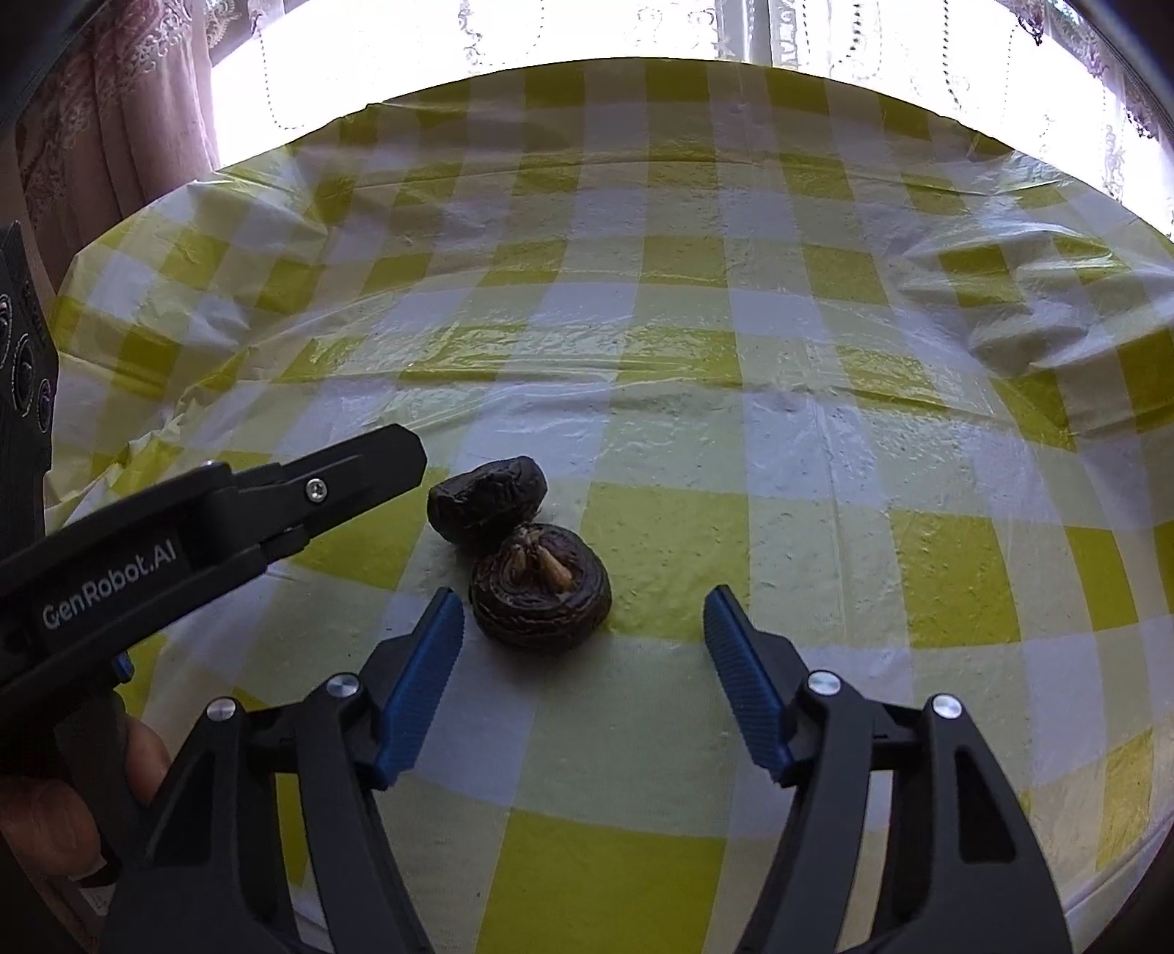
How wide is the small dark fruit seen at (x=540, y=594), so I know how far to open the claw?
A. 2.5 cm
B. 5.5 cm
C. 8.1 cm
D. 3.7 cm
D.
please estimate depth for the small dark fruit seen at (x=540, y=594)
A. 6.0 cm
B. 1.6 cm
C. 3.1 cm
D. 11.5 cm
D.
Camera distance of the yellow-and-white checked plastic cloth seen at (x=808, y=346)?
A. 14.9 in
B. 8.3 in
B.
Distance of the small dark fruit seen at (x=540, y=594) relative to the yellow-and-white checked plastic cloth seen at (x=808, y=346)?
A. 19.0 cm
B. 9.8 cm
A.
